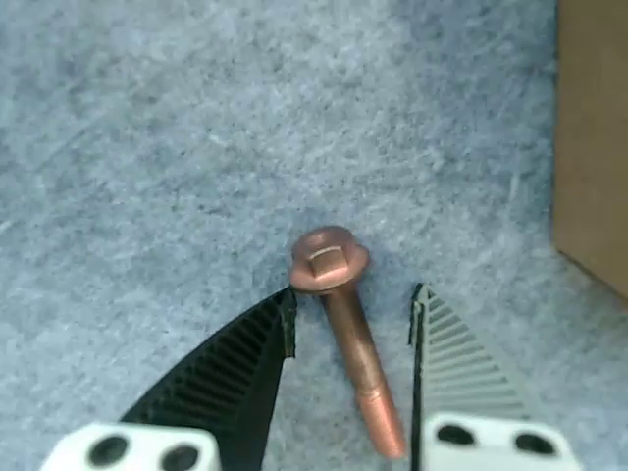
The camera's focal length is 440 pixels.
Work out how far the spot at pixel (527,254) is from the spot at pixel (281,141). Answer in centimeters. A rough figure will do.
Approximately 7cm.
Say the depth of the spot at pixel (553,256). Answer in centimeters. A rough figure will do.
11cm from the camera.
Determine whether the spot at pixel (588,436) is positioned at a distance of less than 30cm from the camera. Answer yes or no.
yes
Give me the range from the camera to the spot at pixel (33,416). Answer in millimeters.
138mm.
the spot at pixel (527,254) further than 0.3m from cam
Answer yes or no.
no
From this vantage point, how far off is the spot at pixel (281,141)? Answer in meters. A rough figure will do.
It's roughly 0.11m from the lens.
